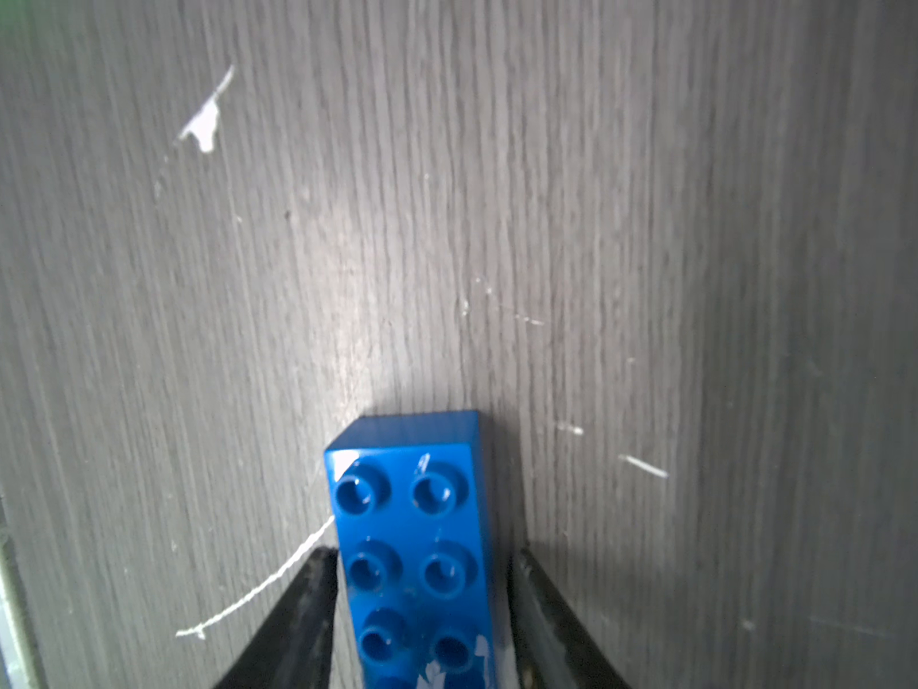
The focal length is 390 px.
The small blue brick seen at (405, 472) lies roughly 35 mm from the fingertips.
